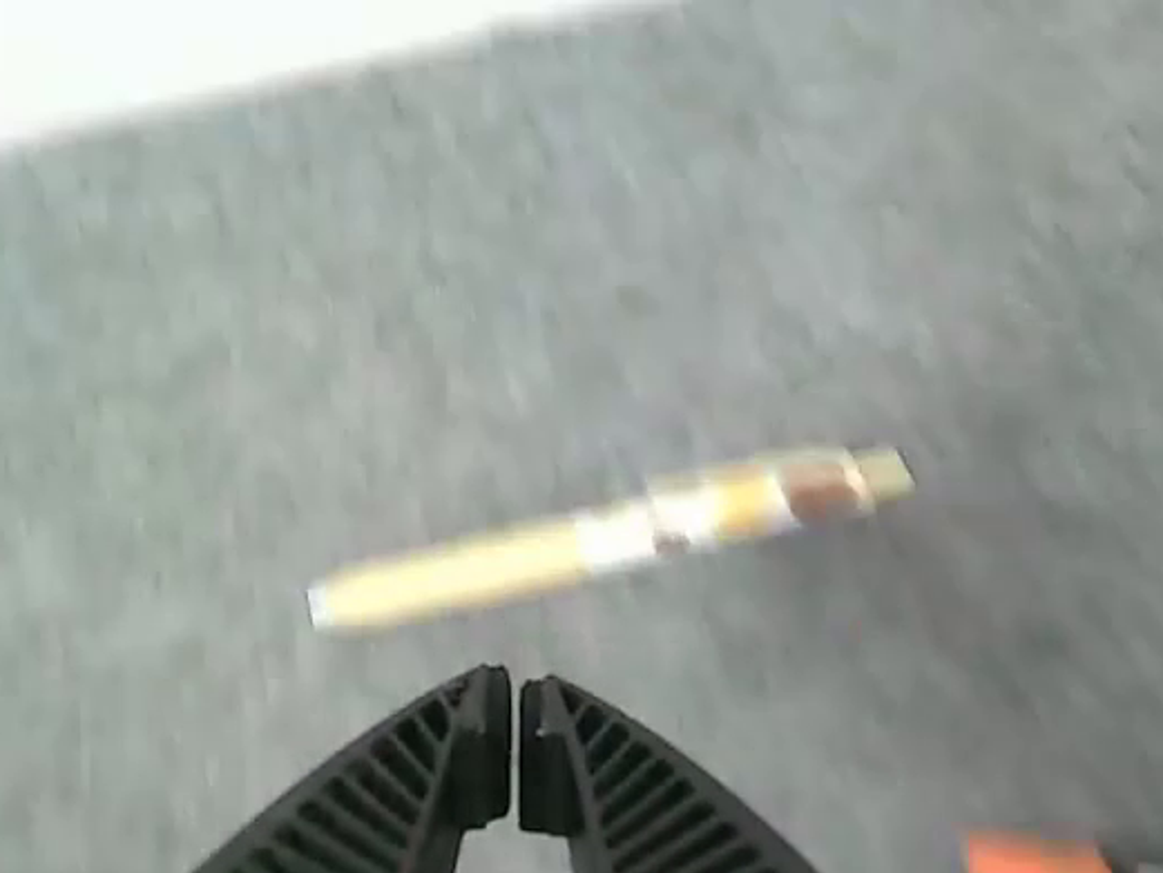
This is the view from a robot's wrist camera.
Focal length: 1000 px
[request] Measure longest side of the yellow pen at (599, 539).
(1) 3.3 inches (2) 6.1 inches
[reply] (2) 6.1 inches
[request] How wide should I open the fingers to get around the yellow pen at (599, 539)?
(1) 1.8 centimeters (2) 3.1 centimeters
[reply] (1) 1.8 centimeters
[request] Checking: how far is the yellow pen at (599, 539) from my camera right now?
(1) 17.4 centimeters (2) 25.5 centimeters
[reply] (2) 25.5 centimeters
